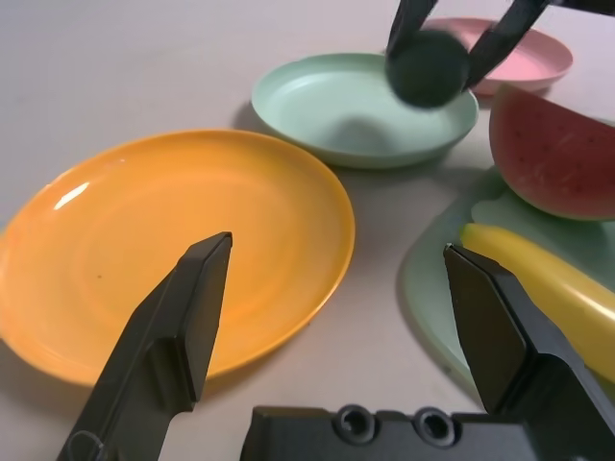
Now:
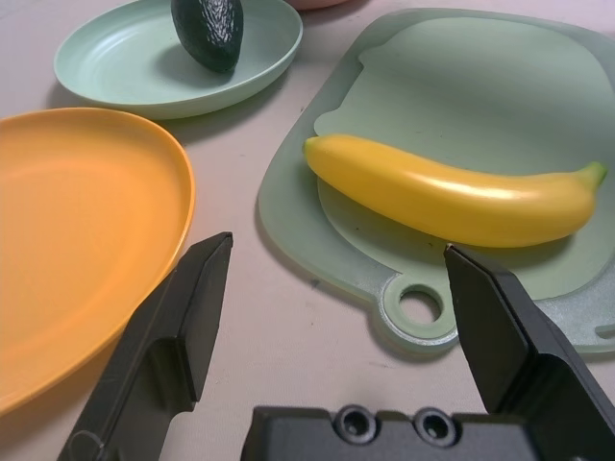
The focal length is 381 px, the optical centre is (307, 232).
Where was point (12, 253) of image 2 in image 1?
[184, 244]
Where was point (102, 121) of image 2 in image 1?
[281, 153]
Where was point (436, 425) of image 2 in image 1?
on the gripper
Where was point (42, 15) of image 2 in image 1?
[245, 47]
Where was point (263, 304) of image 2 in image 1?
[392, 374]
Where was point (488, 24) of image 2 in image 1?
out of view
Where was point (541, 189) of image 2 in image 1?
out of view
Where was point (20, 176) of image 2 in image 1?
[203, 179]
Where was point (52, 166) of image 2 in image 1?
[230, 179]
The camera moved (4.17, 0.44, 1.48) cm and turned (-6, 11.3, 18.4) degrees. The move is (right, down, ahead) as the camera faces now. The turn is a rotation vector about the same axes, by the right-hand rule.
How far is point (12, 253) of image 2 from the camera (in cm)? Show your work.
Match in image 1: (184, 244)
Lens distortion: small
Corrected for the turn = (184, 244) rotated by (6, -11.3, -18.4) degrees = (101, 258)
Disparity in x = 101 − 12 = 89 px
Pixels from centre = 101 − 307 = -206 px
Depth = (focal length × move right − pixels from centre × move ahead) / disparity = (381 × 4.17 − (-206) × 1.48) / 89 = (1588.77 − (-304.88)) / 89 = 1893.65 / 89 = 21.3 cm
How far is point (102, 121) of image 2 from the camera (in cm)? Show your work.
Match in image 1: (281, 153)
Lens distortion: small
Corrected for the turn = (281, 153) rotated by (6, -11.3, -18.4) degrees = (171, 132)
Disparity in x = 171 − 102 = 69 px
Pixels from centre = 171 − 307 = -136 px
Depth = (focal length × move right − pixels from centre × move ahead) / disparity = (381 × 4.17 − (-136) × 1.48) / 69 = (1588.77 − (-201.28)) / 69 = 1790.05 / 69 = 25.9 cm
